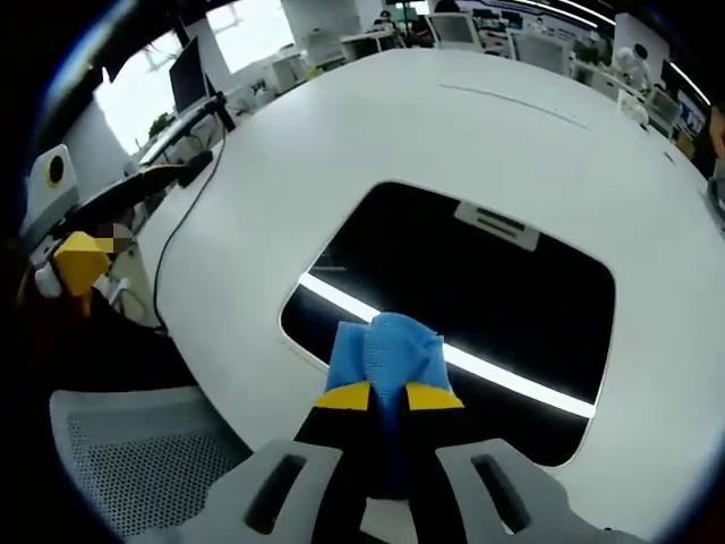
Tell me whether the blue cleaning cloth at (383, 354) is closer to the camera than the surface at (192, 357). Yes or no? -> yes
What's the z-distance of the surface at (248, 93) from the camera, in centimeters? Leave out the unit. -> 302.5
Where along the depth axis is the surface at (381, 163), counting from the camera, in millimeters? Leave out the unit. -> 232
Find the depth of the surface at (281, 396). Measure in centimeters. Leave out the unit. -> 13.9
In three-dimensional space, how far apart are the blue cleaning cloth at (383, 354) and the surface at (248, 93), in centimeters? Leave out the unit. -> 518.2
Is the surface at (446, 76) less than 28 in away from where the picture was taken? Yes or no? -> yes
